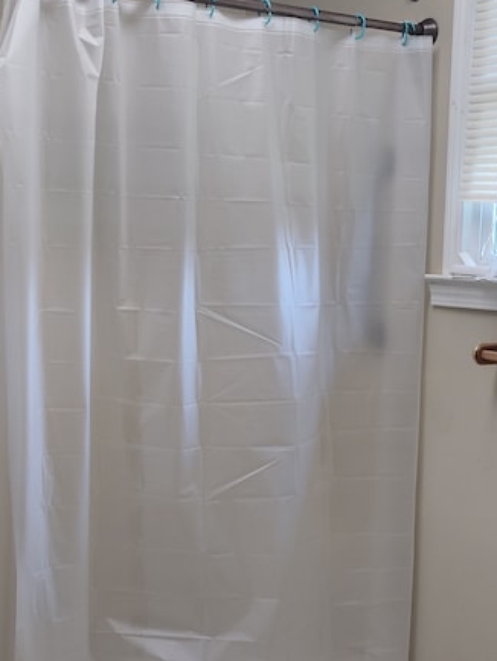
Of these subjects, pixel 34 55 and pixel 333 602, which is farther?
pixel 333 602

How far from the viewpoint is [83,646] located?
8.14ft

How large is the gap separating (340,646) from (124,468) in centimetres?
75

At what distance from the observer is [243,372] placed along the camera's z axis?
2529 millimetres

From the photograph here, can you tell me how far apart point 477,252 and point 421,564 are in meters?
0.81

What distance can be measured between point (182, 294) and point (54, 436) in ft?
1.36

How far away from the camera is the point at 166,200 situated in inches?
96.4

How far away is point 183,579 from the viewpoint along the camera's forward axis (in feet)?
8.31

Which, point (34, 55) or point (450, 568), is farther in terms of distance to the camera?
point (450, 568)

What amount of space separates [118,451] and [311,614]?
2.08ft

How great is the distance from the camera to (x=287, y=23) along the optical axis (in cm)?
255

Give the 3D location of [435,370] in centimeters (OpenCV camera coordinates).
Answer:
(47, 10, 275)

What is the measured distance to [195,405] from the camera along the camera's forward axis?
250 cm

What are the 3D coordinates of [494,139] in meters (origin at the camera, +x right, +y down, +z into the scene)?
(0.57, -0.44, 2.58)

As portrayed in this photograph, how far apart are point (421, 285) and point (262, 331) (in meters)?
0.46

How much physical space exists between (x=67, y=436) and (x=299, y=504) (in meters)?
0.58

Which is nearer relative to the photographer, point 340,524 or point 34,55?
point 34,55

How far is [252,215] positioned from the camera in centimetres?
251

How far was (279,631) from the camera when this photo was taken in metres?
2.59

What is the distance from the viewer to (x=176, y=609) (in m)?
2.55

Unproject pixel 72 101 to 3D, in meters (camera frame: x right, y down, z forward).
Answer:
(-0.36, -0.47, 2.36)
